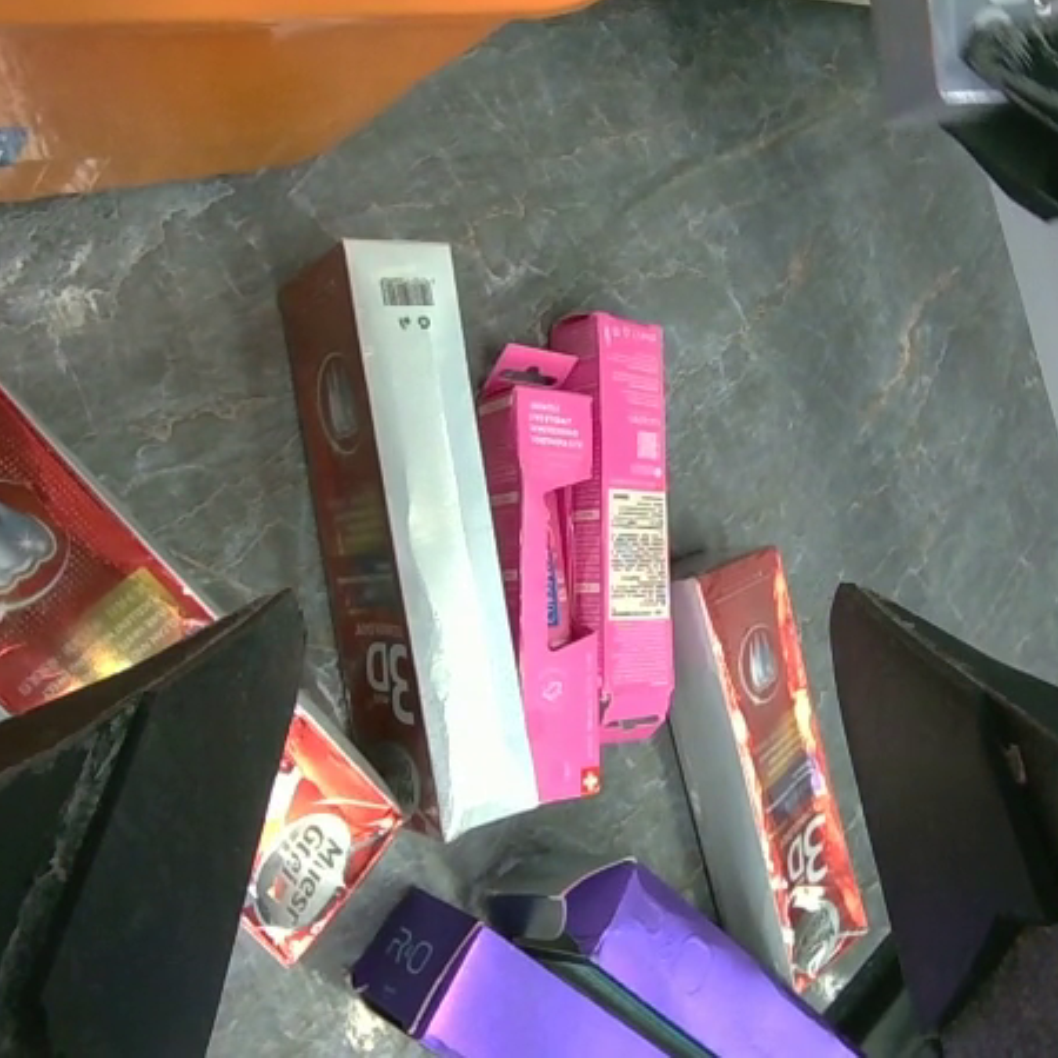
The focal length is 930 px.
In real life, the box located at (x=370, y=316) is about 19.0 centimeters long.
